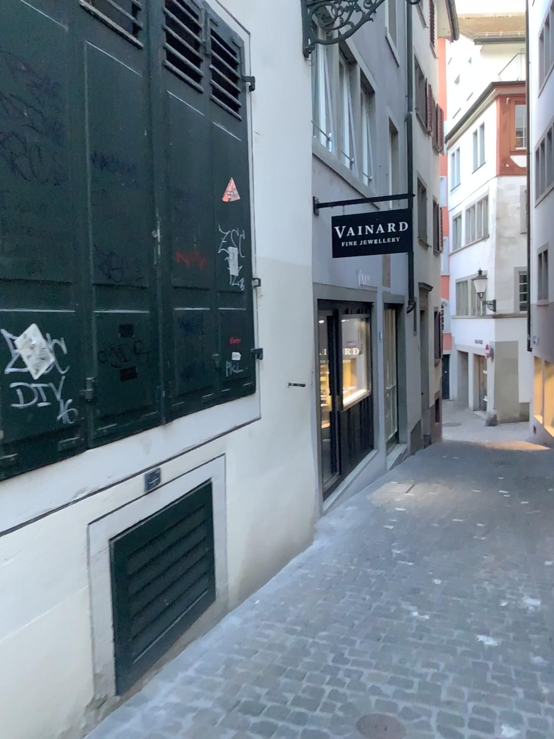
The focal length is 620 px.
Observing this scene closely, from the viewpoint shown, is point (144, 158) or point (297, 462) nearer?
point (144, 158)

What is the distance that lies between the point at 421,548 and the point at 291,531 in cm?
107

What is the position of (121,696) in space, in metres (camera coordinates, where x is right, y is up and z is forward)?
(-0.61, -1.32, 2.42)

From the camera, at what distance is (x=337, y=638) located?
3076 mm

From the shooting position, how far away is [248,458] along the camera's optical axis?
3627 millimetres

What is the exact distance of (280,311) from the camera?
4.05 meters

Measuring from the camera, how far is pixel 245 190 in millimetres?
3574

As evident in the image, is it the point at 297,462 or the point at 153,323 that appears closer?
the point at 153,323

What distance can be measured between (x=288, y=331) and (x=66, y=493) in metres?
2.33

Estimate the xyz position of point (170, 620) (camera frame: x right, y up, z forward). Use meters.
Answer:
(-0.48, -1.17, 2.77)

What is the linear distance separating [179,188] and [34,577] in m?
1.72

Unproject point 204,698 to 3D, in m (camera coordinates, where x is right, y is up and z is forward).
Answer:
(-0.28, -1.35, 2.47)

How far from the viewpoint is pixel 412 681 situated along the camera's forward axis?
2.69 m

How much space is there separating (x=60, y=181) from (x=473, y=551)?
13.1ft

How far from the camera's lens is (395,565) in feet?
14.1

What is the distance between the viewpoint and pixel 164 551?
8.96 feet

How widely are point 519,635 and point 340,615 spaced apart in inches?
37.2

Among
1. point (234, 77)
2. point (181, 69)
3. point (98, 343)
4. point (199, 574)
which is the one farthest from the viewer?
point (234, 77)

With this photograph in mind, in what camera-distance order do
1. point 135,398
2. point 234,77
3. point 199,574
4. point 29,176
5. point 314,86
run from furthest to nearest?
1. point 314,86
2. point 234,77
3. point 199,574
4. point 135,398
5. point 29,176

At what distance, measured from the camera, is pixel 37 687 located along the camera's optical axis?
1.97 m

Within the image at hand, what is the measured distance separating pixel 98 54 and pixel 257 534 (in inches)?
107

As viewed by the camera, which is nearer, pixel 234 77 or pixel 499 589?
pixel 234 77

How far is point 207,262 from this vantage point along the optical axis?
10.1 ft
